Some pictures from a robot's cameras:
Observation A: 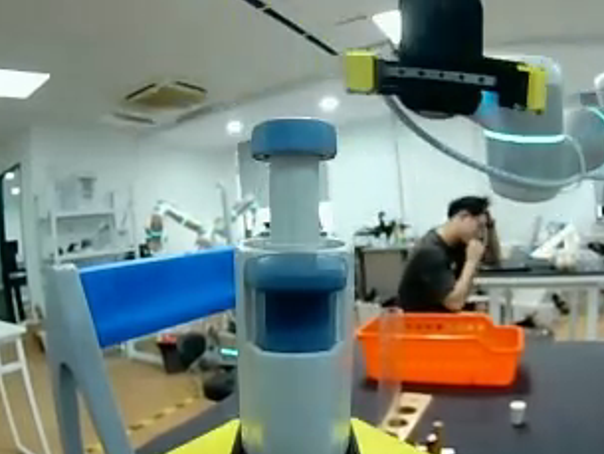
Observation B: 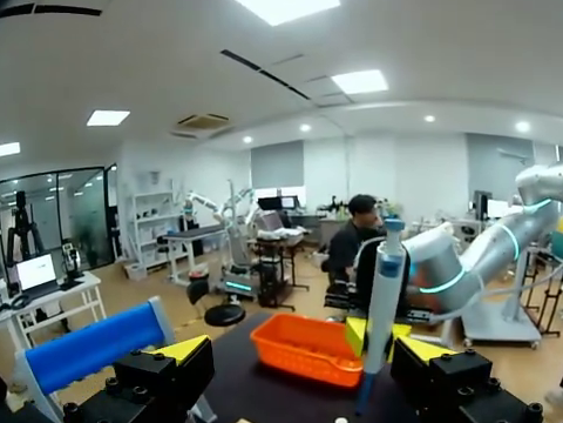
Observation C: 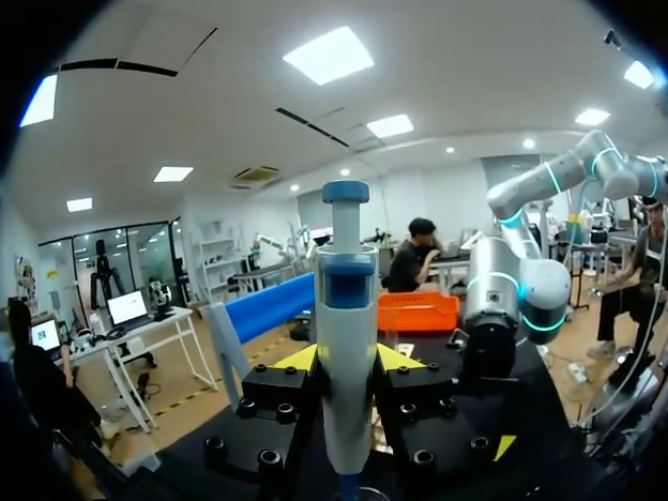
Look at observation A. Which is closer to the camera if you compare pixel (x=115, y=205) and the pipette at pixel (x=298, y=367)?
The pipette at pixel (x=298, y=367)
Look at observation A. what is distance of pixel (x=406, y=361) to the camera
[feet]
2.2 feet
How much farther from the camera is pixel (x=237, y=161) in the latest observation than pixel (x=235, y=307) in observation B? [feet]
4.9 feet
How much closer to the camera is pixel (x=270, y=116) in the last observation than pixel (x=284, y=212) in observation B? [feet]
11.3 feet
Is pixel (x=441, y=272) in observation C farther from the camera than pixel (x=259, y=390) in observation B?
Yes
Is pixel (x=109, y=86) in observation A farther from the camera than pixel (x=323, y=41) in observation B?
Yes
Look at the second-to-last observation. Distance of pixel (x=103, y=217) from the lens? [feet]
15.6 feet
